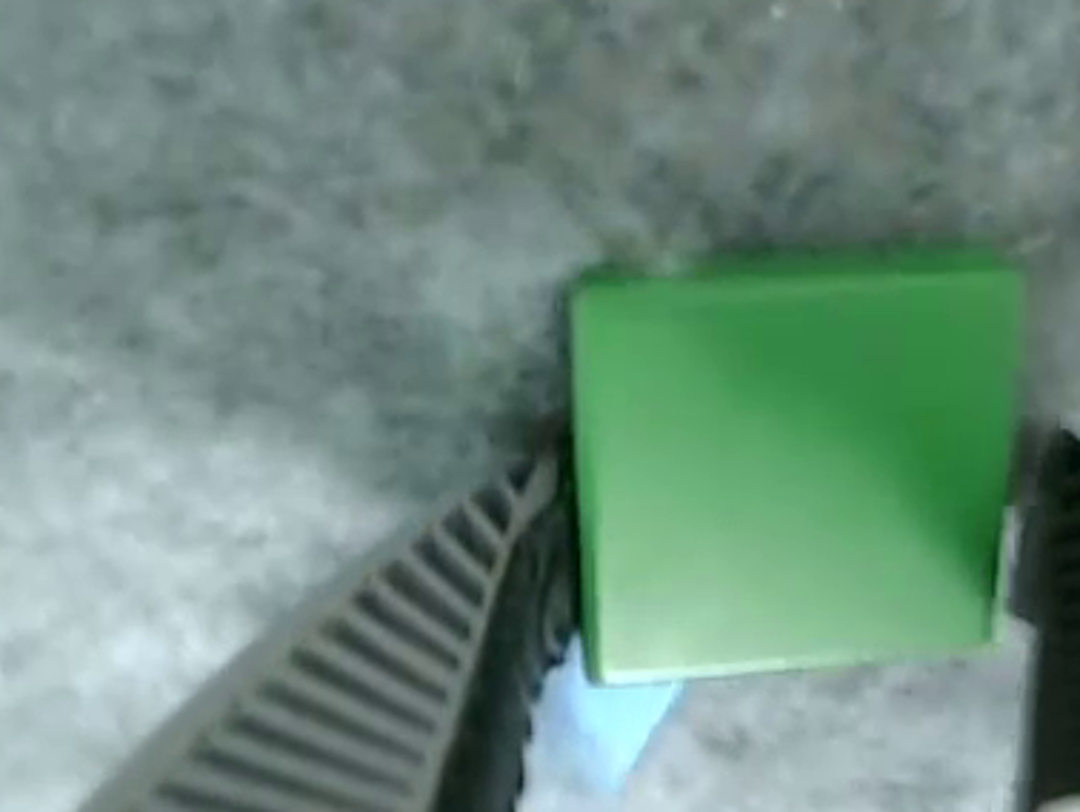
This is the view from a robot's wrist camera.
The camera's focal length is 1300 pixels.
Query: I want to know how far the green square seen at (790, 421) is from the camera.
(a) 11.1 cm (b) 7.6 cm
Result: (a)
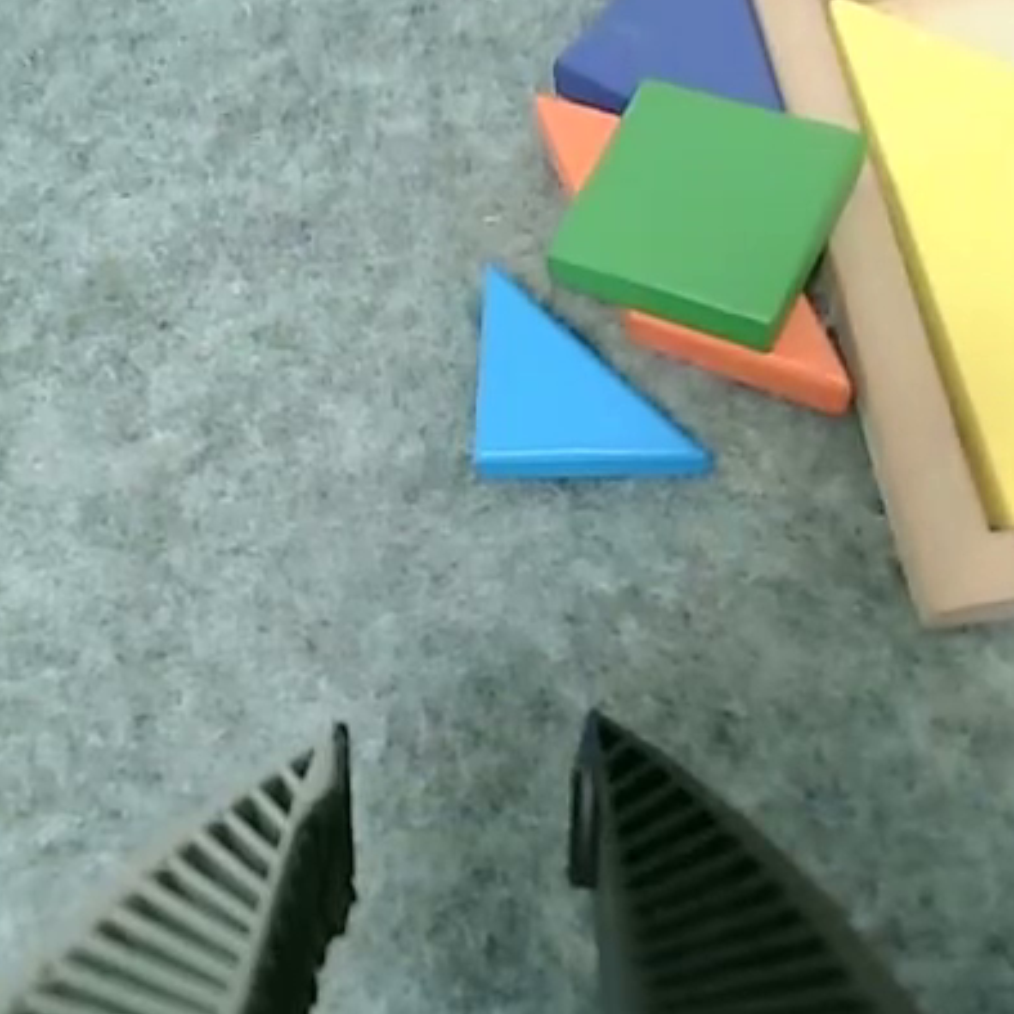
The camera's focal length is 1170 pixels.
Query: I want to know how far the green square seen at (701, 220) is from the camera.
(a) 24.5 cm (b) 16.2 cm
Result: (b)
